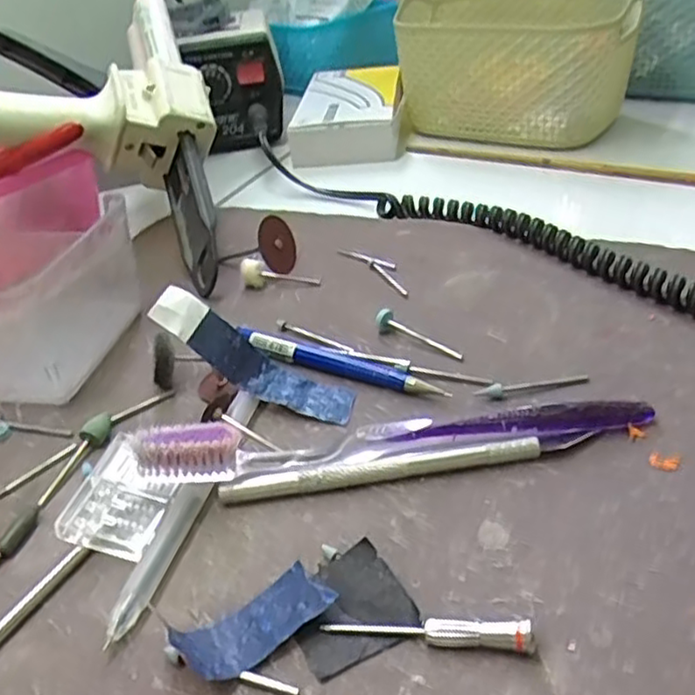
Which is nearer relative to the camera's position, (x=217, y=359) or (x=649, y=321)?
(x=217, y=359)

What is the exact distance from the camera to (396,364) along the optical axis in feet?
0.996

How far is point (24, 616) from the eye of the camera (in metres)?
0.218

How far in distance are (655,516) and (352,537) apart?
0.099m

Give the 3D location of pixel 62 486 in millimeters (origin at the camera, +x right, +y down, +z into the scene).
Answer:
(-108, 53, 263)

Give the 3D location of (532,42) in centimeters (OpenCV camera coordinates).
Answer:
(11.9, -19.6, 44.6)

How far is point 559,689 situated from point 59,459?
0.199 m

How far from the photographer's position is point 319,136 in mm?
501

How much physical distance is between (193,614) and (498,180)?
378mm

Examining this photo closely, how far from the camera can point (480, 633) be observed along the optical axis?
0.193 m

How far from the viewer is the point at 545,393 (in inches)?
10.97

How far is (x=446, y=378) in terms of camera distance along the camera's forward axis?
29.3cm

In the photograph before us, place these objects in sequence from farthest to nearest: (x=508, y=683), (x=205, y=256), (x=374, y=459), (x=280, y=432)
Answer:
(x=205, y=256) > (x=280, y=432) > (x=374, y=459) > (x=508, y=683)

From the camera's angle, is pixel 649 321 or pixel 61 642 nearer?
pixel 61 642

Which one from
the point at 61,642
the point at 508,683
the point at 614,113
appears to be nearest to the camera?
the point at 508,683

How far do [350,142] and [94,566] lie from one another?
361 mm

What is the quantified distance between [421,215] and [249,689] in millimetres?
293

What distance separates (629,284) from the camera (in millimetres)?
335

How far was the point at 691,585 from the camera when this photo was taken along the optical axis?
20.5 cm

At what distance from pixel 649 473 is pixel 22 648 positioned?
21.1 centimetres

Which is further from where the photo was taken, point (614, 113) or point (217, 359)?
point (614, 113)

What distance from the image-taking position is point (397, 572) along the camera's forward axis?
218mm

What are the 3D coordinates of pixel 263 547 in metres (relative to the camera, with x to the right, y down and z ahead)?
(-0.028, 0.067, 0.233)
